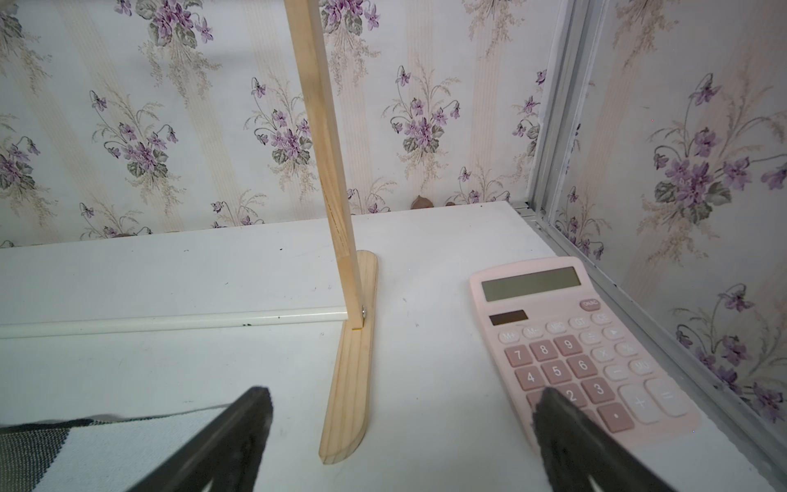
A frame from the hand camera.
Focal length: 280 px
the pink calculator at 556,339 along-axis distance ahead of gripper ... 107 millimetres
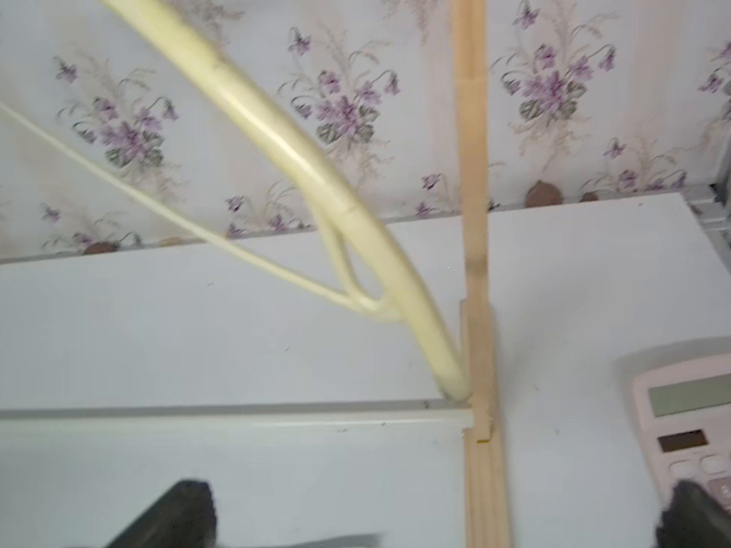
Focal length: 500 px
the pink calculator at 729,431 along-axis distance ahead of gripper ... 188 millimetres
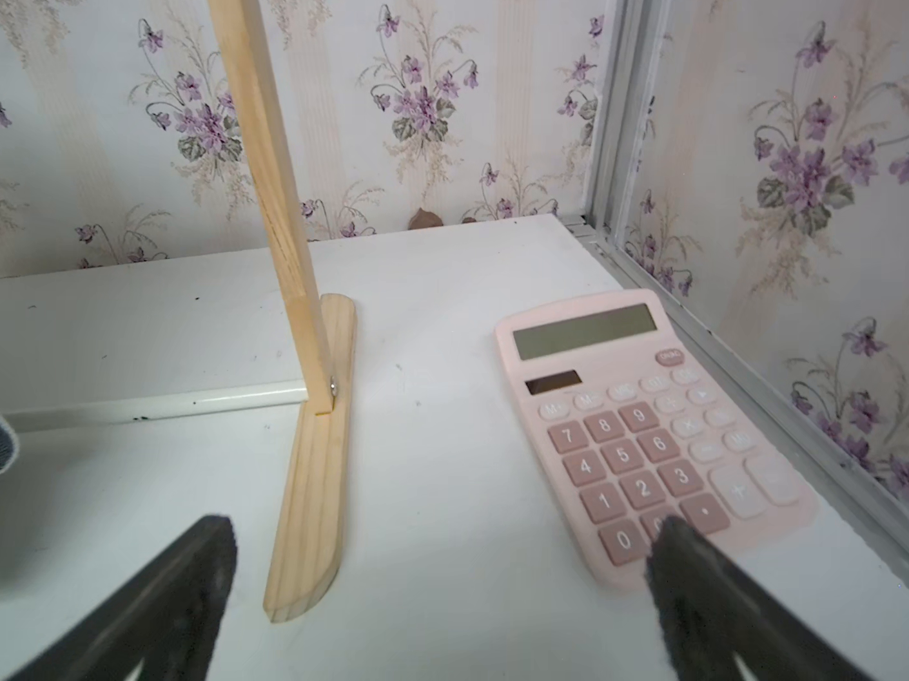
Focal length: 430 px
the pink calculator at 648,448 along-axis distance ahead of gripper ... 102 millimetres
